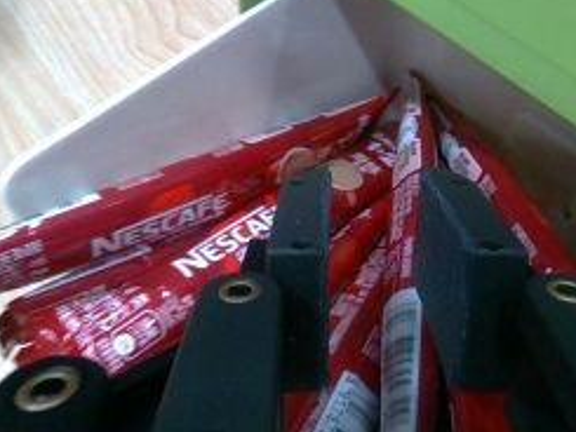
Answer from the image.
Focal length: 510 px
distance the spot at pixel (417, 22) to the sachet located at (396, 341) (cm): 7
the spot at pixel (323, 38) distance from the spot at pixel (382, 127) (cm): 4
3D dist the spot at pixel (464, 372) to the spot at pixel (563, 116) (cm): 5
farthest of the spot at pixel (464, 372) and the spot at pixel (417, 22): spot at pixel (417, 22)
